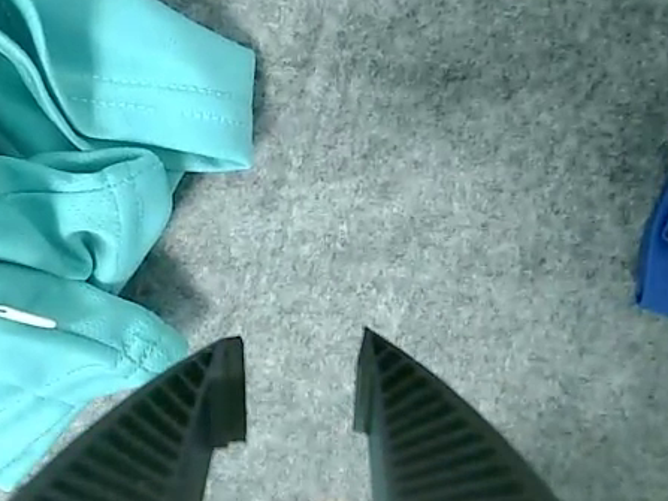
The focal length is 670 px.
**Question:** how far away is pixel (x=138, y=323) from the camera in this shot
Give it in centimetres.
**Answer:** 19.2 cm

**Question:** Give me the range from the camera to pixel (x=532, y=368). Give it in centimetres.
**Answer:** 23.2 cm

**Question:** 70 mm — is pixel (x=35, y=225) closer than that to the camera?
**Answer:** no

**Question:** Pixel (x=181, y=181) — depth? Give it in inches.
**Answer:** 8.1 in

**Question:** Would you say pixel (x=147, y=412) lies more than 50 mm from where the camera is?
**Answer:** yes

